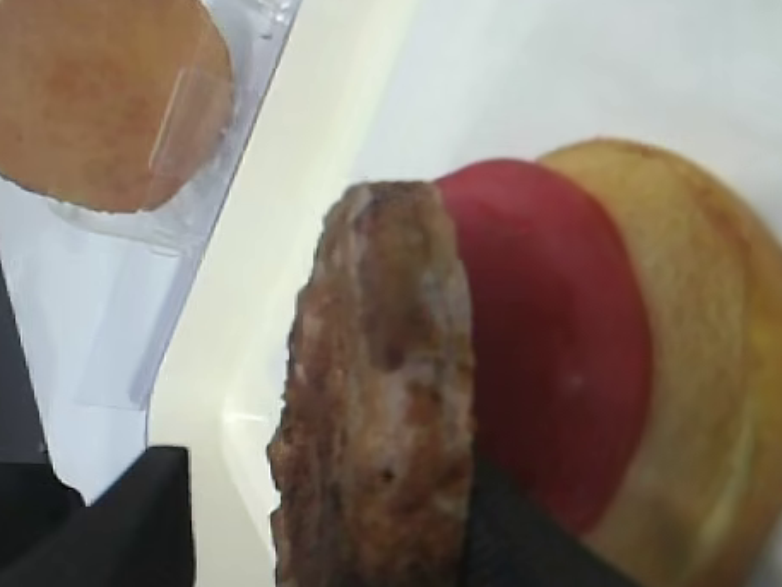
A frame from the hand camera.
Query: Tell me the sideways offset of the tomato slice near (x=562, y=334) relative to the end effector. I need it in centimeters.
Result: 4.2 to the right
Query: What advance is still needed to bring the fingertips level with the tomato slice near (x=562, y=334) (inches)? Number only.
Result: 1.1
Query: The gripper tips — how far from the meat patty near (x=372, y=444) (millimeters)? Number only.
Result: 33
